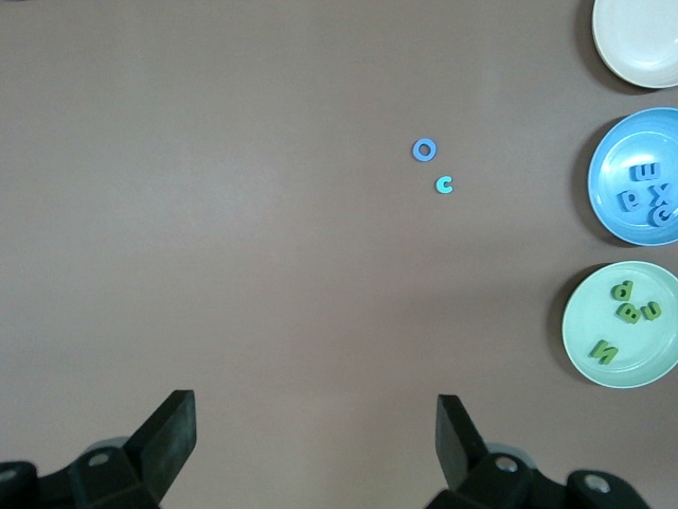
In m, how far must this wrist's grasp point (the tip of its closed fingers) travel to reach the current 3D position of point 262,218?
0.488

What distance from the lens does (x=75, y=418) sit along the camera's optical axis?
0.659 meters

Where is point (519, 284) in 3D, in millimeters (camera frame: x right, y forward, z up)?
(275, 634, -40)

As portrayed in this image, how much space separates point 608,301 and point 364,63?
1.702ft

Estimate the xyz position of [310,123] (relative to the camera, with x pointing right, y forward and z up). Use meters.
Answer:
(-0.047, 0.607, 0.200)

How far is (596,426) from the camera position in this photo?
660 mm

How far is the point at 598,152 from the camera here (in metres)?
0.593

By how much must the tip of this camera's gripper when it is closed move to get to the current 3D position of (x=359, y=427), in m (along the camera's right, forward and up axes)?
(0.038, 0.497, -0.210)

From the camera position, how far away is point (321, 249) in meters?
0.628

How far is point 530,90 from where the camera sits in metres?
0.601

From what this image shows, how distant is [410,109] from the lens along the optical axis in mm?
604

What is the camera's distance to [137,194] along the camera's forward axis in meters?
0.619

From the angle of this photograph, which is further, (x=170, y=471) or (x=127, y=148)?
(x=127, y=148)

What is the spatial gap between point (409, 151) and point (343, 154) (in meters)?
0.098

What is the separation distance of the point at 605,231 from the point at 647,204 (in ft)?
0.228

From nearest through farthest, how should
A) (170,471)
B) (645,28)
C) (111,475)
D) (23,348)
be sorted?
(111,475), (170,471), (645,28), (23,348)

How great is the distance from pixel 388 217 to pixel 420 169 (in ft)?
0.284

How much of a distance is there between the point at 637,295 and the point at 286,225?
551 millimetres

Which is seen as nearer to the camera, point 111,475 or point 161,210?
point 111,475

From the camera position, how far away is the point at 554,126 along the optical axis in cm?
60.7

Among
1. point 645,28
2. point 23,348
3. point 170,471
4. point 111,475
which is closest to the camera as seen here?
point 111,475

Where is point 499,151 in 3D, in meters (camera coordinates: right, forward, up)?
(0.235, 0.611, 0.161)

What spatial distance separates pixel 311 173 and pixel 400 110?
16.0 cm

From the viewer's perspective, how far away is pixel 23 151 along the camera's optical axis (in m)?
0.611

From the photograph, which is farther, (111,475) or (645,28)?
(645,28)

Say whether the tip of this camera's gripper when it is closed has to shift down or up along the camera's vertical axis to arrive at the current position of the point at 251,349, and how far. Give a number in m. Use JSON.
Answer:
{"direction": "down", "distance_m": 0.080}

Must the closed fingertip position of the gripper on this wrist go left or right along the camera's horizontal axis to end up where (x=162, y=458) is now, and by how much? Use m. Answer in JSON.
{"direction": "left", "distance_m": 0.044}
